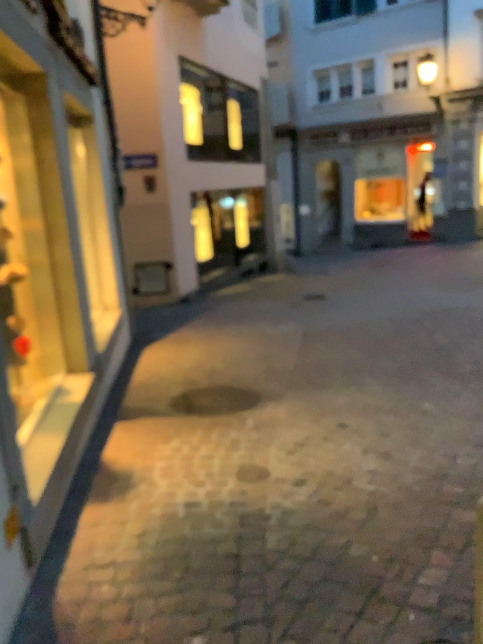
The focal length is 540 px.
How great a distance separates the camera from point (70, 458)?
2.49 metres

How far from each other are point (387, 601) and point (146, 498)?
1287mm

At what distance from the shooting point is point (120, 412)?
398cm

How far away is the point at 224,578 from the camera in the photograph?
80.7 inches

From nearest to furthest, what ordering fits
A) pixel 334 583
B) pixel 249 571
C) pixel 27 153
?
pixel 334 583, pixel 249 571, pixel 27 153

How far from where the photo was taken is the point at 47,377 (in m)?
3.52

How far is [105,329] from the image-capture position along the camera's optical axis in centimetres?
483

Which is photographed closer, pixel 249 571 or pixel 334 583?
pixel 334 583

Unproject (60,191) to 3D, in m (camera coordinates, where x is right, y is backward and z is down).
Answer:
(-1.15, -3.45, -0.79)

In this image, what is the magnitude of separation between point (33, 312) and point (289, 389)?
78.5 inches

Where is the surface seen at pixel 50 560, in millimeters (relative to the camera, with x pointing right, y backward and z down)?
(-768, -2189, 994)

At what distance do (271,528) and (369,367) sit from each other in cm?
250

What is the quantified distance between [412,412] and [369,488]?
1.03m

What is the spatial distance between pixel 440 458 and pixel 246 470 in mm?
1005

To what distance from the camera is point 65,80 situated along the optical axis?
3756 mm

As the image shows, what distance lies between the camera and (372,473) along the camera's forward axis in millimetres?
2707

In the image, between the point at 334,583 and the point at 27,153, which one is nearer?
the point at 334,583

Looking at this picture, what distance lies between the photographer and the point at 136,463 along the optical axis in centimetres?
309

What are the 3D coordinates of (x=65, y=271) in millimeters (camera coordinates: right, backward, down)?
(-1153, -3568, -285)

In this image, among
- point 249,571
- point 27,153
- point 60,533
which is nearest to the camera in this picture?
point 249,571

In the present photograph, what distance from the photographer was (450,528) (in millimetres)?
2127

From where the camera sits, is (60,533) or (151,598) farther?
(60,533)

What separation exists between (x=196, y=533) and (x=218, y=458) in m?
0.79
